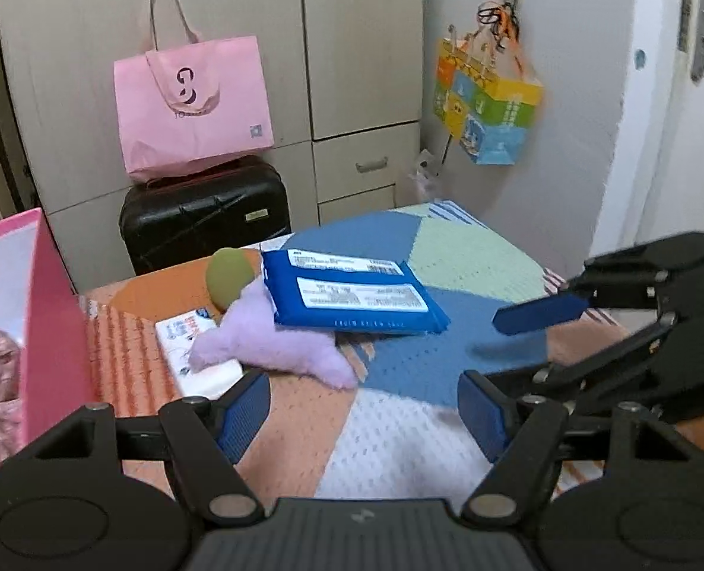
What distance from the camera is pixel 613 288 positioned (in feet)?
0.69

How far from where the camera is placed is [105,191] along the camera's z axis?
90.7 cm

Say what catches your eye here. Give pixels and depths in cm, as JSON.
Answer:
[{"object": "blue wipes pack", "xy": [355, 294], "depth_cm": 29.9}, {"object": "lilac plush toy", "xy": [272, 348], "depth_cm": 27.1}, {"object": "small white tissue packet", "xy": [210, 381], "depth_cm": 26.2}, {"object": "green ball", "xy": [230, 280], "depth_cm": 33.6}, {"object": "patchwork cloth", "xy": [402, 443], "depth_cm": 24.8}, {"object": "pink box", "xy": [52, 336], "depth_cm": 21.1}]

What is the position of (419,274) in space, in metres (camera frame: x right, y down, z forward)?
(0.059, -0.010, 0.383)

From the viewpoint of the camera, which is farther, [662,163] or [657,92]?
[662,163]

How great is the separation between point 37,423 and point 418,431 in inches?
8.05

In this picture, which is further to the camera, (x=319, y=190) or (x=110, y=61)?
(x=319, y=190)

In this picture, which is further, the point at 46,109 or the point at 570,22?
the point at 46,109

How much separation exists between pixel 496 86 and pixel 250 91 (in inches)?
19.37

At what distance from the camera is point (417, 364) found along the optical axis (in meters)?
0.30

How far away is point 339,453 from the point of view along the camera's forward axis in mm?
244

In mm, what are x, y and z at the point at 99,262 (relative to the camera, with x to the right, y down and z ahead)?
(-637, -54, 989)

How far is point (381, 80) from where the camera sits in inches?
43.21

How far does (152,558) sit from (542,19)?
0.95 meters

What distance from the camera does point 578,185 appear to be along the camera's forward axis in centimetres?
77.1

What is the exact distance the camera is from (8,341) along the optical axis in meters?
0.20

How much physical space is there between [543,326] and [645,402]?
0.385 ft

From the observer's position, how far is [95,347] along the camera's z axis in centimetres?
31.2
